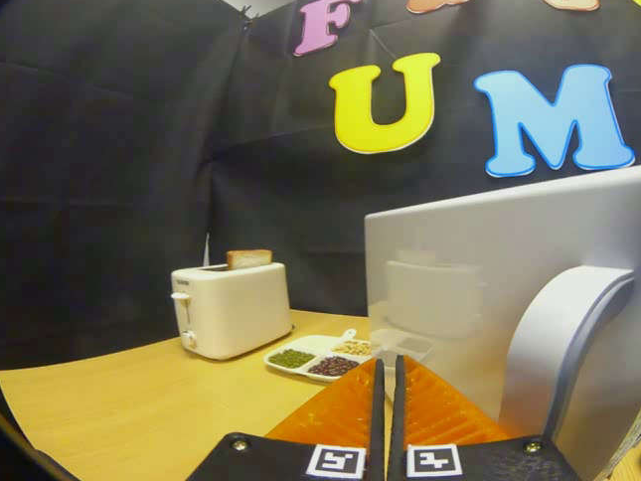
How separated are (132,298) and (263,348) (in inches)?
19.29

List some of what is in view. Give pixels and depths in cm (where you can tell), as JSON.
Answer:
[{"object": "white toaster", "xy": [232, 308], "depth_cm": 50.1}, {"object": "curved white handle", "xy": [557, 348]}, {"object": "wooden table", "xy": [149, 417]}, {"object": "white microwave door", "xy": [477, 298]}]

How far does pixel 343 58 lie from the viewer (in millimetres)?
822

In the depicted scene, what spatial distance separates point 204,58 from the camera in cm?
94.9

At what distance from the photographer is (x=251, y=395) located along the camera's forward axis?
0.37 m

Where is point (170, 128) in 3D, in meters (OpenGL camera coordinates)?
(-0.491, 0.383, -0.890)

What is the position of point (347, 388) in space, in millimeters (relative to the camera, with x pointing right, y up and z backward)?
(8, -69, -121)

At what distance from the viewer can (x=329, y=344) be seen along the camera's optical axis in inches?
20.50

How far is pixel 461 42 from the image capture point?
0.63 metres

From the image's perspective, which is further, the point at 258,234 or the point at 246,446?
the point at 258,234

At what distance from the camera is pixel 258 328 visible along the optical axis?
54.2cm

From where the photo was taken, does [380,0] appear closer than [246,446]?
No

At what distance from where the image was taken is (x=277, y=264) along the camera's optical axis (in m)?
0.60

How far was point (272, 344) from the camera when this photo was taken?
0.56 m

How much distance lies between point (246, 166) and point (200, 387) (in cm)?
74.9

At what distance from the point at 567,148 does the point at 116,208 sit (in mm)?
1110

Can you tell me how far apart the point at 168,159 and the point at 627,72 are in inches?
50.25

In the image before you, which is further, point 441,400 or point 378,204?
point 378,204
